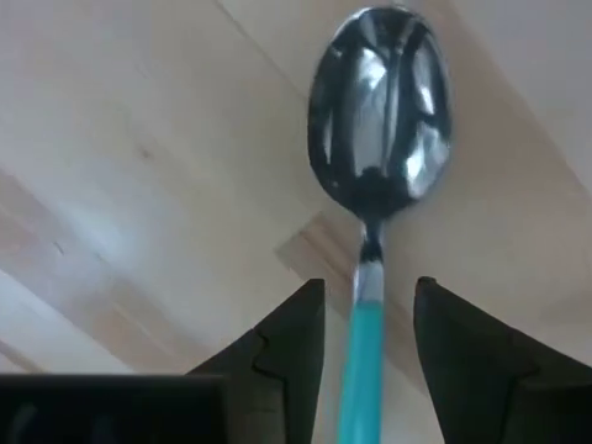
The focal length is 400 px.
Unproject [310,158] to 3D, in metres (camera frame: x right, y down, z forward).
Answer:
(0.004, -0.017, 0.107)

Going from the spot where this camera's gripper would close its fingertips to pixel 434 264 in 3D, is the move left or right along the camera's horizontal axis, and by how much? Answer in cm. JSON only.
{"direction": "right", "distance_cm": 2.4}

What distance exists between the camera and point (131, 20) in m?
0.112

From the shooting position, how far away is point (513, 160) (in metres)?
0.105

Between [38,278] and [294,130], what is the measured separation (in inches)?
4.60

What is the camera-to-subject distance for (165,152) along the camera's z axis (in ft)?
0.415

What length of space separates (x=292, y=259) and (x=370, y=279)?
0.030 m

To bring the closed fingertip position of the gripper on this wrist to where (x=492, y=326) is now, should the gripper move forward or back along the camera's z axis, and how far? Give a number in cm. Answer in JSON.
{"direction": "back", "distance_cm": 3.4}

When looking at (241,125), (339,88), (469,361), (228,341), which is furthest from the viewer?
(228,341)

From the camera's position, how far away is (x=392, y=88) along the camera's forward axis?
0.091 meters

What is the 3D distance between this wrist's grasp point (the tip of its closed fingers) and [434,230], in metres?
0.030

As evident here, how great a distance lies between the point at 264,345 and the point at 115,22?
9.8 centimetres

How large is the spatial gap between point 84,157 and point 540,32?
13.5 centimetres

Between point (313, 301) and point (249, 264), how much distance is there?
0.174ft

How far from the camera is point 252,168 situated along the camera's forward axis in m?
0.123

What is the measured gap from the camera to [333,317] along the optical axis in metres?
0.140

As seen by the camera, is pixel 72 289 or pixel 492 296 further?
pixel 72 289

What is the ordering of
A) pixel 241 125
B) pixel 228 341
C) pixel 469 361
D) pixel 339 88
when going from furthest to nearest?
1. pixel 228 341
2. pixel 241 125
3. pixel 339 88
4. pixel 469 361

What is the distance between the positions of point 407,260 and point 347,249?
1.9cm

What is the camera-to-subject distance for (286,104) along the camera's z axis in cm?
11.2

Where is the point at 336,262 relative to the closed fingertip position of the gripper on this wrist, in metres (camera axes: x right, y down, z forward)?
(-0.007, -0.006, 0.023)

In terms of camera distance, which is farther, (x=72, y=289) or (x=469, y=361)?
(x=72, y=289)

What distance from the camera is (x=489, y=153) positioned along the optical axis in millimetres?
106

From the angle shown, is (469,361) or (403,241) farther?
(403,241)

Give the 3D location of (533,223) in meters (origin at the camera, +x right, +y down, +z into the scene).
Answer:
(0.070, 0.001, 0.111)

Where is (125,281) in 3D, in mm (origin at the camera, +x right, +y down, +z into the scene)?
(-62, 22, 152)

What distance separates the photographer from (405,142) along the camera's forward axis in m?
0.094
